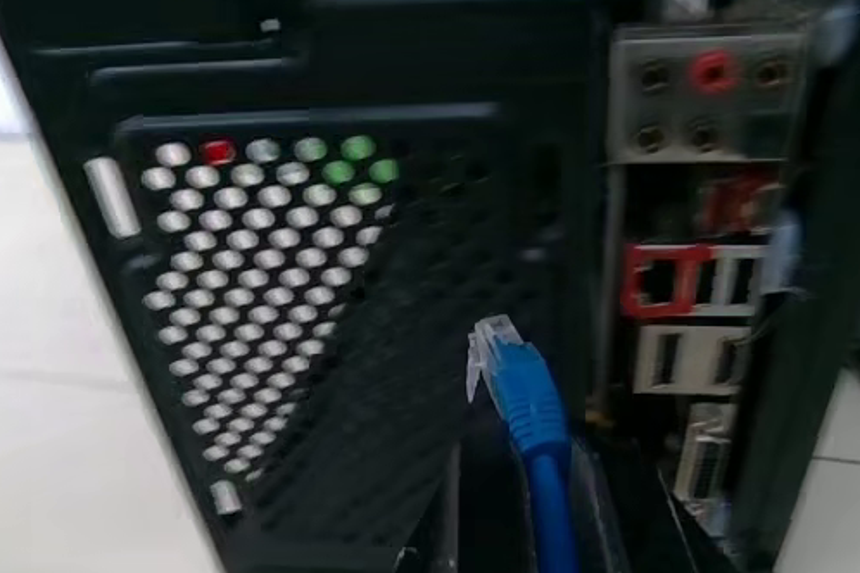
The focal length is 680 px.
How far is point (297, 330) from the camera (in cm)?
17.4
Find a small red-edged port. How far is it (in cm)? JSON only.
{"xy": [714, 69], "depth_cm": 13.1}
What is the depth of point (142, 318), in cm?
17.6
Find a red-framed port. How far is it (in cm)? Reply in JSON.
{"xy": [688, 259], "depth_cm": 15.5}
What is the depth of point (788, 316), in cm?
16.1
